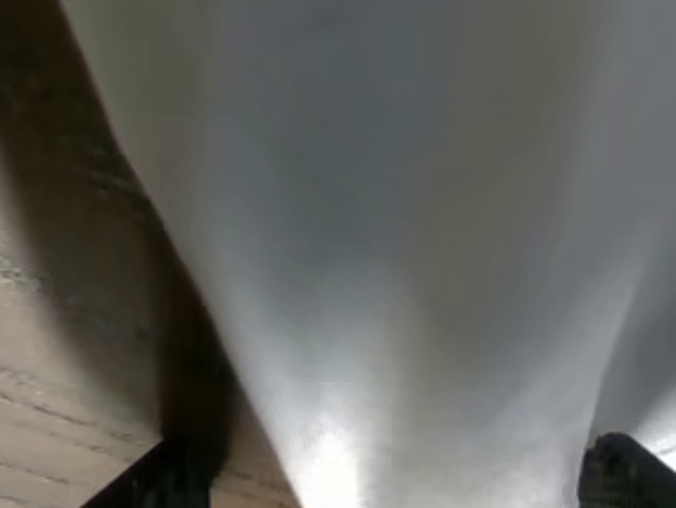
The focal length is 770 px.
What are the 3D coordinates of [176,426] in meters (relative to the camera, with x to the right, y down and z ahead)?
(-0.019, 0.020, 0.095)

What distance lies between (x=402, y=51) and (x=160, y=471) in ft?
0.165

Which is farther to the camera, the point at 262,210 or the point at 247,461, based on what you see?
the point at 247,461

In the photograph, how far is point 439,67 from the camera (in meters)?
0.069

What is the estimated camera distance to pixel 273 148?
7.3 cm

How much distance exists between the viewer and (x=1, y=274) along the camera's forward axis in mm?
80

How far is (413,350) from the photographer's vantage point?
89mm

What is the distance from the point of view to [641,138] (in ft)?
0.246

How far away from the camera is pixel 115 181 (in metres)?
0.074

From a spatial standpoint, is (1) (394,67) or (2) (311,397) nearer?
(1) (394,67)

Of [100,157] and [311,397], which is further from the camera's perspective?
[311,397]

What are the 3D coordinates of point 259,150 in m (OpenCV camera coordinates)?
(-0.007, -0.010, 0.073)

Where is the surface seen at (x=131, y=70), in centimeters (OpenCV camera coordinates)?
(-1.8, -1.6, 6.8)

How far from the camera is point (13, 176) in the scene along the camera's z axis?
2.88 inches

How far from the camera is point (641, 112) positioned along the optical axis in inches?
2.88

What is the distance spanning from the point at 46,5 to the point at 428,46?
3.2 centimetres

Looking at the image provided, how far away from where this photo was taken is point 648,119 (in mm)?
74

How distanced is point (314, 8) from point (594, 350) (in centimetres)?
5.3

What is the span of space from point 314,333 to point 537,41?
4.0 cm

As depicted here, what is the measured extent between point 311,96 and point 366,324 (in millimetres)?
28

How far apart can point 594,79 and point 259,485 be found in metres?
0.066
